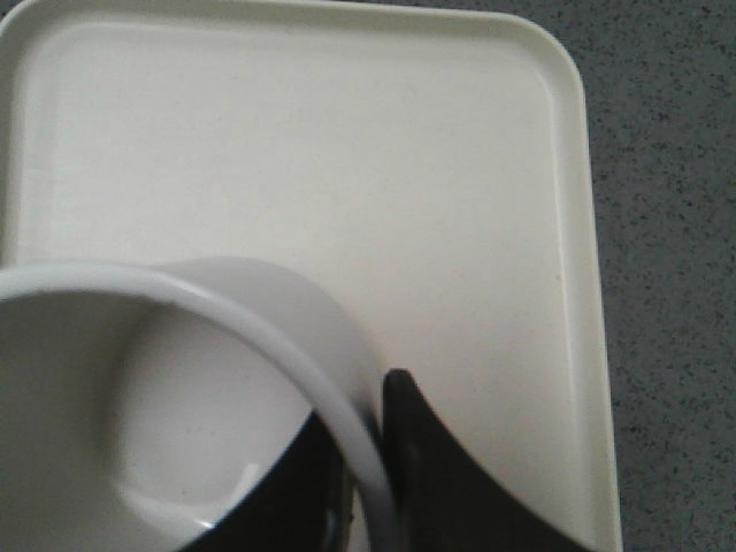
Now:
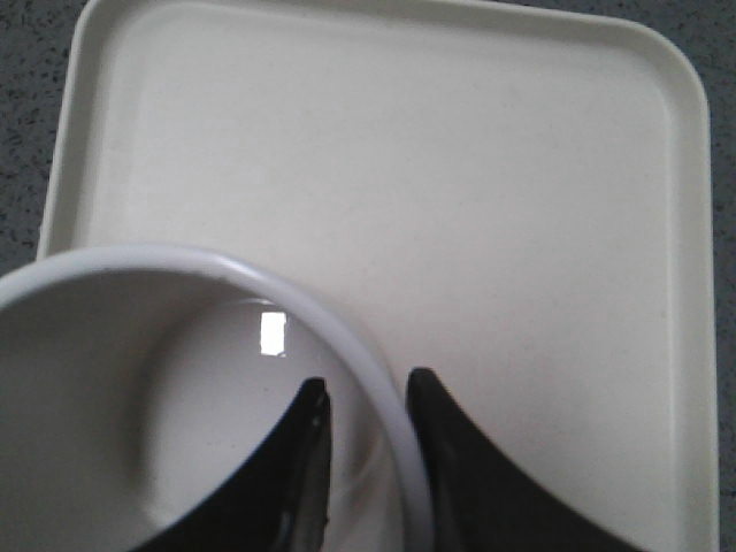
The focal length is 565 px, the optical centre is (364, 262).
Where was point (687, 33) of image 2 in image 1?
[565, 20]
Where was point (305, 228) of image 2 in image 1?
[227, 227]
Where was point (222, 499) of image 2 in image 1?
on the gripper
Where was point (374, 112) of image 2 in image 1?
[283, 113]
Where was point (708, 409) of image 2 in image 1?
[601, 357]
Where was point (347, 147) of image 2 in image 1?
[261, 149]
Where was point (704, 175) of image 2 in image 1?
[584, 149]
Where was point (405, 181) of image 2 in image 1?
[318, 176]
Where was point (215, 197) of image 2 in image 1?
[138, 205]
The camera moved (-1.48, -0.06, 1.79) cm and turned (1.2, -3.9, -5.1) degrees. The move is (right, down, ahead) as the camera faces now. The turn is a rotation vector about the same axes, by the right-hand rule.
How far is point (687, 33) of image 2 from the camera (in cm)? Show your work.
Same point in image 1: (565, 20)
Lens distortion: small
With the camera's turn undone = (565, 20) rotated by (-1.2, 3.9, 5.1) degrees = (628, 48)
Shift in x = 628 − 687 = -59 px
Pixels from centre = 628 − 364 = 264 px
Depth = (focal length × move right − pixels from centre × move ahead) ÷ shift = (565 × (-1.48) − 264 × 1.79) ÷ (-59) = (-836.2 − 472.56) ÷ (-59) = -1308.76 ÷ (-59) = 22.2 cm
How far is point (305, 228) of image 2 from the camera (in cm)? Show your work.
Same point in image 1: (227, 227)
Lens distortion: small
With the camera's turn undone = (227, 227) rotated by (-1.2, 3.9, 5.1) degrees = (270, 229)
Shift in x = 270 − 305 = -35 px
Pixels from centre = 270 − 364 = -94 px
Depth = (focal length × move right − pixels from centre × move ahead) ÷ shift = (565 × (-1.48) − (-94) × 1.79) ÷ (-35) = (-836.2 − (-168.26)) ÷ (-35) = -667.94 ÷ (-35) = 19.1 cm
